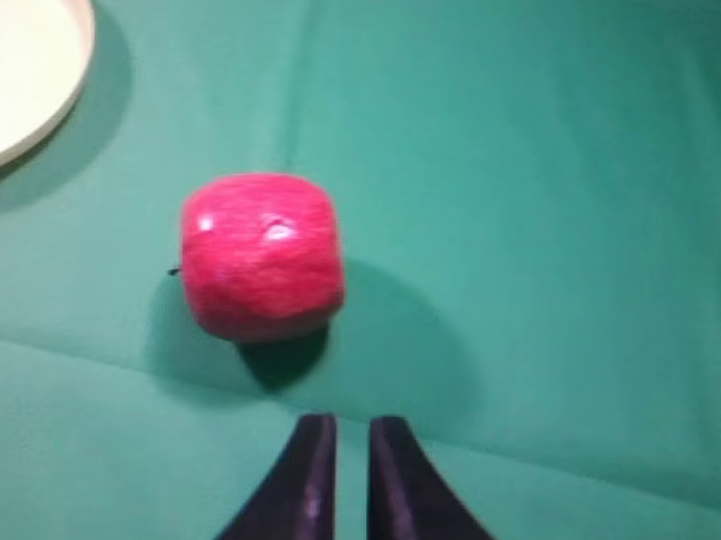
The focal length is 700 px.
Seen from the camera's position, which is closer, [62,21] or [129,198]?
[129,198]

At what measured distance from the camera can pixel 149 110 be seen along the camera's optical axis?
39.9cm

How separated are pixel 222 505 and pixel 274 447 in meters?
0.03

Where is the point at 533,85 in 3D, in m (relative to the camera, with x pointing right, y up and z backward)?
(0.103, 0.110, -0.421)

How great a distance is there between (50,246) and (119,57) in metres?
0.13

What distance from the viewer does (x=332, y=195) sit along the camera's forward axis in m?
0.38

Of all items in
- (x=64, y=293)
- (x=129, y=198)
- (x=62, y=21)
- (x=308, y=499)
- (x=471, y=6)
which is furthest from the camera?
(x=471, y=6)

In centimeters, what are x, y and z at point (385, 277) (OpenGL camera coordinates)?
(1.3, -0.4, -35.9)

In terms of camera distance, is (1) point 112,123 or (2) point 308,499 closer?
(2) point 308,499

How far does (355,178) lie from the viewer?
385 mm

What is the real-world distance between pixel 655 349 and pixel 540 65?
0.18 m

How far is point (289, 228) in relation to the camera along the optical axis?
0.28m

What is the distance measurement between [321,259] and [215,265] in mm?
43

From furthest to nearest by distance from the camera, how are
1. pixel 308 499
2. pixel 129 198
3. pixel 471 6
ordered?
pixel 471 6 > pixel 129 198 > pixel 308 499

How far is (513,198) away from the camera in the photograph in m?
0.39

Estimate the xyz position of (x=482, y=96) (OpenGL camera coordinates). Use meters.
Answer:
(0.072, 0.103, -0.416)

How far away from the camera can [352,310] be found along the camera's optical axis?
35.0 centimetres

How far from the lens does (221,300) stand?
28.0 cm

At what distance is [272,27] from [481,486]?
0.29 metres

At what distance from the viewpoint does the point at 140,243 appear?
36.1 cm

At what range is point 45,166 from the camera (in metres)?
0.38

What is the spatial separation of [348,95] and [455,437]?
0.21m
